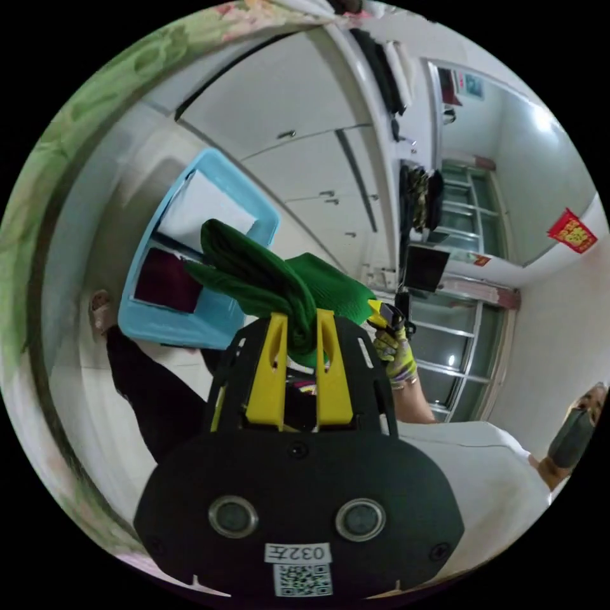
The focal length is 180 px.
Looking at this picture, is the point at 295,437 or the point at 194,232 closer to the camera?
the point at 295,437

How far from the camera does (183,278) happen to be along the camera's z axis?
1.483ft

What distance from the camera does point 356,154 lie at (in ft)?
1.360

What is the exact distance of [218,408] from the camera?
0.208ft

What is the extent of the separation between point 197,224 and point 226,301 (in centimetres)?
24.3

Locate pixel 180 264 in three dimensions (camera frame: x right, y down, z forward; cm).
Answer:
(-35.8, -13.6, 42.7)

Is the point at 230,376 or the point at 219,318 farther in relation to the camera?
the point at 219,318

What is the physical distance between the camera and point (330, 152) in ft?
1.426

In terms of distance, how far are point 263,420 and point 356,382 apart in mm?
43

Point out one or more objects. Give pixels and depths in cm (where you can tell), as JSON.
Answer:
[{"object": "folded green garment", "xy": [267, 279]}, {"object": "blue storage box", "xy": [251, 206], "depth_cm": 48.1}]

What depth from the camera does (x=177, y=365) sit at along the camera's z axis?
0.579 m

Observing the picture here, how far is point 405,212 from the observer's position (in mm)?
668

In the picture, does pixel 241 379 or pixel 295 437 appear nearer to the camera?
pixel 295 437

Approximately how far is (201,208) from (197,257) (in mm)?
146

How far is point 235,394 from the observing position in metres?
0.068

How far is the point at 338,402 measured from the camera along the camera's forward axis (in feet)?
0.220

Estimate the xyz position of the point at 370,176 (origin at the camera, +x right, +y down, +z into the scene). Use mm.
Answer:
(222, -465, 487)

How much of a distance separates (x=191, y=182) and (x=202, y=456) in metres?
0.544
